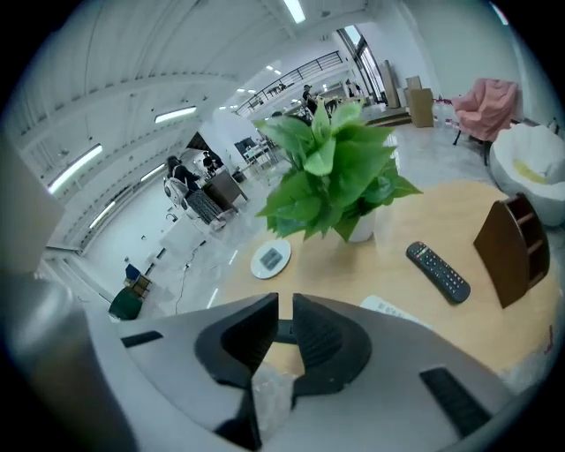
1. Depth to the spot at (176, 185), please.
174.5 centimeters.
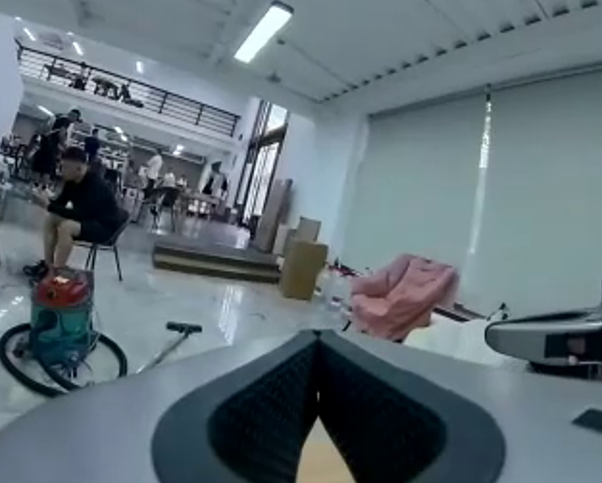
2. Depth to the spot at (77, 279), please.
127.0 centimeters.
